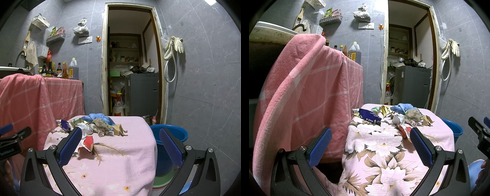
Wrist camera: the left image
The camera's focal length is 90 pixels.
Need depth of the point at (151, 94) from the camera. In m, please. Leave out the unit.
1.402
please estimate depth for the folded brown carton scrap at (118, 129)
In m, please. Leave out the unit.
0.351
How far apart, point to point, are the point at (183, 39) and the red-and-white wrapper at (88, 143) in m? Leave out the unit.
1.157
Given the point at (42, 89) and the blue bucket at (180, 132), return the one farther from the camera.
blue bucket at (180, 132)
